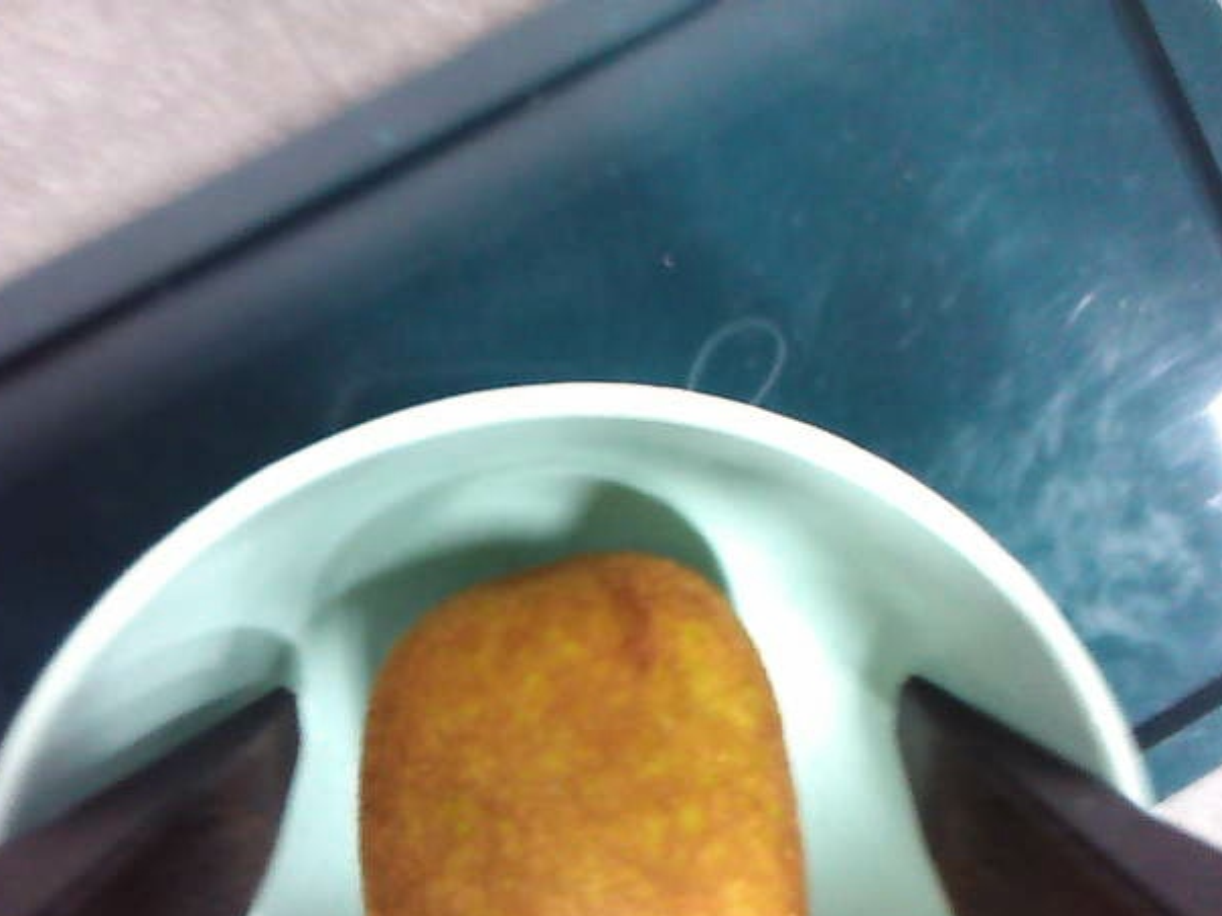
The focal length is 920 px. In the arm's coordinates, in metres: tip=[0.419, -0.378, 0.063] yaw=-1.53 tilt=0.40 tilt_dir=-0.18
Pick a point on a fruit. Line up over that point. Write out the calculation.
Fruit: at (586, 771)
Going straight down, the gripper lands at: (610, 708)
Offset right in the picture ≈ -0.005 m
Offset up in the picture ≈ -0.002 m
Picture right, in the arm's axes = (cos(yaw), sin(yaw)) = (cos(-1.53), sin(-1.53)) = (0.041, -0.999)
Picture up, in the arm's axes = (-sin(yaw), cos(yaw)) = (0.999, 0.041)
Move = offset right × picture right + offset up × picture up = -0.005 × (0.041, -0.999) + (-0.002) × (0.999, 0.041) = (-0.002, 0.005) m
Goal = tip + move = (0.419, -0.378) + (-0.002, 0.005) = (0.417, -0.373) m
Length of the move = √((-0.002)² + 0.005²) = 0.005 m
Lined up before moving (within 0.02 m)? 0.005 < 0.02, so yes
